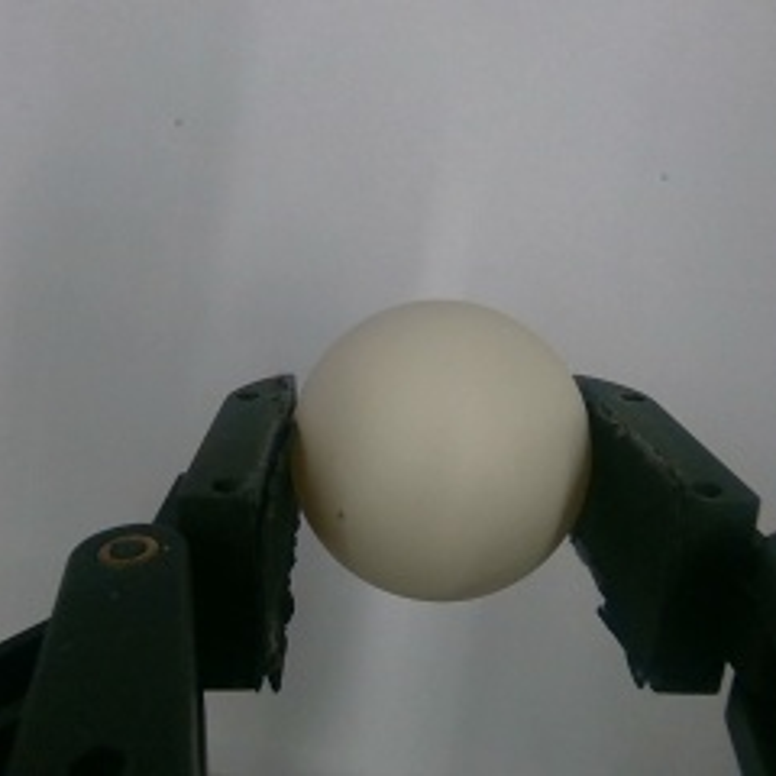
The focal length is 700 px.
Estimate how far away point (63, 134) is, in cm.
18.8
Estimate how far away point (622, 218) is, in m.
0.183
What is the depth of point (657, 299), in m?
0.184
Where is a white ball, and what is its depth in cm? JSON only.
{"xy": [441, 460], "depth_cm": 7.4}
